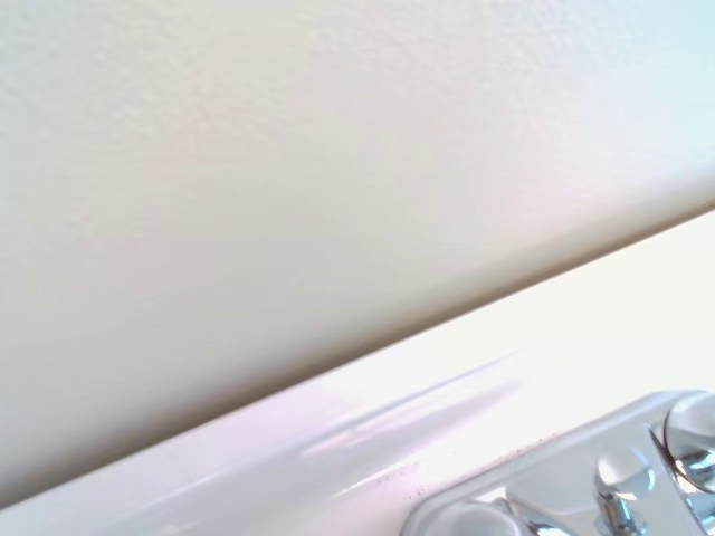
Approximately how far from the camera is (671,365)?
0.289 meters

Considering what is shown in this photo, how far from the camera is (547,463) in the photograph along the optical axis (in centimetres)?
25.1

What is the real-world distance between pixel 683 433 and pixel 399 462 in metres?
0.107

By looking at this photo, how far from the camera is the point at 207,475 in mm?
201

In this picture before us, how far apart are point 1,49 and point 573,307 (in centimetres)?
18.9

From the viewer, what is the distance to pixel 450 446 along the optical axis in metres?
0.266

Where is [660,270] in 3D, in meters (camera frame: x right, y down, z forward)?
(0.109, 0.000, 0.251)

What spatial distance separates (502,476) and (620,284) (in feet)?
0.274

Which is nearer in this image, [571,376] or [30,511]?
[30,511]

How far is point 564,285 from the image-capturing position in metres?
0.243

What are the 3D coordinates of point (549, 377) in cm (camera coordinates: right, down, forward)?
(7.4, 4.3, 27.2)

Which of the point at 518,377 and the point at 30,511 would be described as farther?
the point at 518,377

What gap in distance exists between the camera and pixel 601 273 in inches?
9.74

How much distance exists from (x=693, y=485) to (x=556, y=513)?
0.170 feet

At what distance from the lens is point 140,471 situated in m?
0.199

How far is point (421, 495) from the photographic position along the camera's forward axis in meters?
0.260

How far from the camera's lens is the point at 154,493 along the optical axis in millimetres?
197

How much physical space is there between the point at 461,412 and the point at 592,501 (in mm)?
55

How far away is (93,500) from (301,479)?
2.71 inches

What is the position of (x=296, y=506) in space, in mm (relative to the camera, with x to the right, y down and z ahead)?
(-26, 86, 247)
